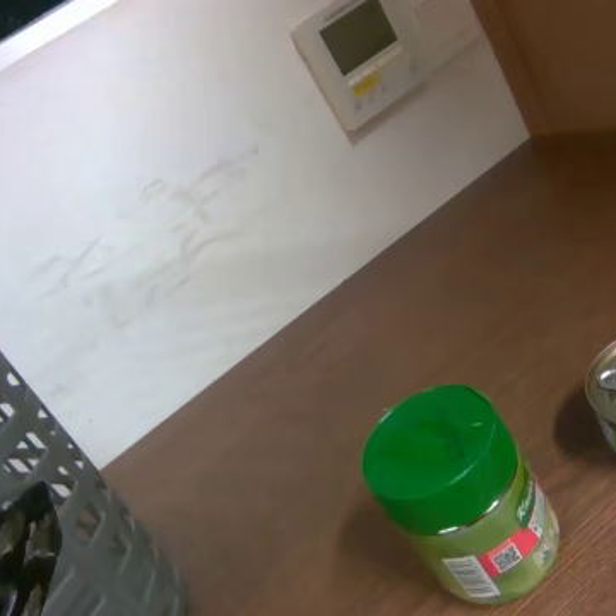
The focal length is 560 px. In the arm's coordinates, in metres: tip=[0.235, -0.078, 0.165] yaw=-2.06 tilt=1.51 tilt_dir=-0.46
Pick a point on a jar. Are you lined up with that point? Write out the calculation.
Jar: pixel (466, 488)
Spot straight below the gripper: below the image
Error right in the image ≈ -0.006 m
Error up in the image ≈ 0.095 m
Image right, in the arm's axes = (cos(yaw), sin(yaw)) = (cos(-2.06), sin(-2.06)) = (-0.470, -0.883)
Image up, in the arm's axes = (-sin(yaw), cos(yaw)) = (0.883, -0.470)
Move = error right × image right + error up × image up = -0.006 × (-0.470, -0.883) + 0.095 × (0.883, -0.470) = (0.087, -0.039) m
Goal = tip + move = (0.235, -0.078) + (0.087, -0.039) = (0.322, -0.117) m
Distance to move = √(0.087² + (-0.039)²) = 0.095 m
Lined up (within 0.02 m)? 0.095 ≥ 0.02, so no
